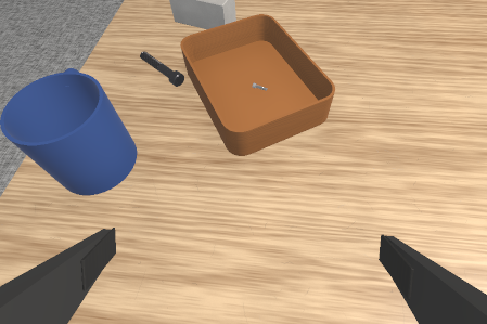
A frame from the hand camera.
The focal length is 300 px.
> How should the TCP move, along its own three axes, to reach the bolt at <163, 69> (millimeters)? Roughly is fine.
116 mm to the left / 82 mm up / 301 mm forward
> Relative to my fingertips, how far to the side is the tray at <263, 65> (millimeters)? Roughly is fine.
17 mm to the right
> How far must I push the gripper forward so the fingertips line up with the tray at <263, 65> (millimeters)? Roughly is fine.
319 mm
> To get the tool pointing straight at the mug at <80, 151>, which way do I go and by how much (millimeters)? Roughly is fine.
145 mm to the left / 6 mm up
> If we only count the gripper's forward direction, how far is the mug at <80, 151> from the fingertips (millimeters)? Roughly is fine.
144 mm
